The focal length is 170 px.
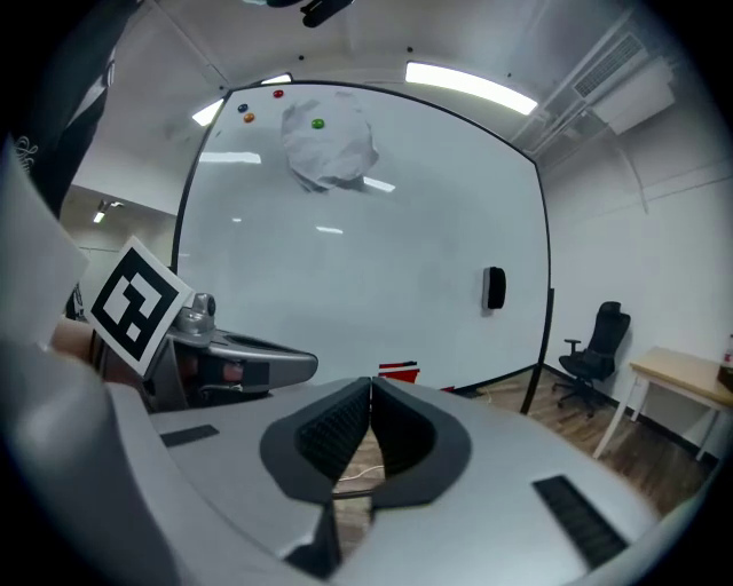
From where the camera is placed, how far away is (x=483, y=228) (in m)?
0.419

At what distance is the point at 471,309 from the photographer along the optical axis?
420 millimetres

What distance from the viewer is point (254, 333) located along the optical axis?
1.043ft

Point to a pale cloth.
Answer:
[325,142]

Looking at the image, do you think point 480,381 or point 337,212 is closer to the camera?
point 337,212

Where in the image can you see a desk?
[683, 372]

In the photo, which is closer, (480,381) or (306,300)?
(306,300)

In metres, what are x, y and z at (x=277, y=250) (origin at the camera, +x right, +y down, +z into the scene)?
(-0.184, -0.086, 0.321)

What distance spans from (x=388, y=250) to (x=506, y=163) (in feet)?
1.973

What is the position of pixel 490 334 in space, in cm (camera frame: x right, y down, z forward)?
(36.2, 12.7, 44.1)

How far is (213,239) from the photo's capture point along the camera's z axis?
0.289m

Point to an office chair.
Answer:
(594, 350)

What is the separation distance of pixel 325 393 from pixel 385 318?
0.297 meters

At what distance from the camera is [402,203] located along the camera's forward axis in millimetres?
368

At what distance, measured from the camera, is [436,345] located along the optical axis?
403 millimetres

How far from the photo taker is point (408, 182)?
368mm

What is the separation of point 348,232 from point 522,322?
0.630 m

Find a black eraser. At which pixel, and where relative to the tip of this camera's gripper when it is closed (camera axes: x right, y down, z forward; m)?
(495, 286), offset (0.343, -0.068, 0.291)

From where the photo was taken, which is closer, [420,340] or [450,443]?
[450,443]

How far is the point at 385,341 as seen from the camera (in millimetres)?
375

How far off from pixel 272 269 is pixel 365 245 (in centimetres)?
20.0
